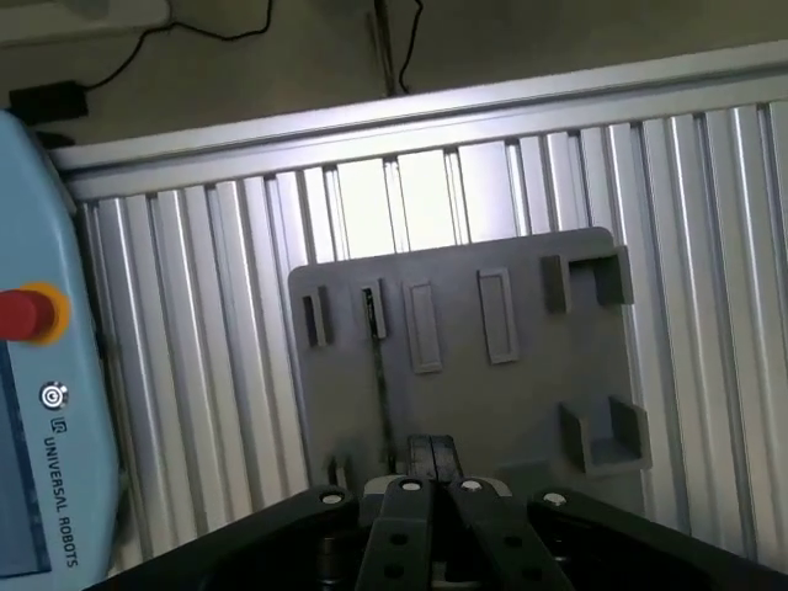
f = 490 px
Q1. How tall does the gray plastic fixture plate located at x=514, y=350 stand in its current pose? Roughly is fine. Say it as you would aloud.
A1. Forty-six millimetres.

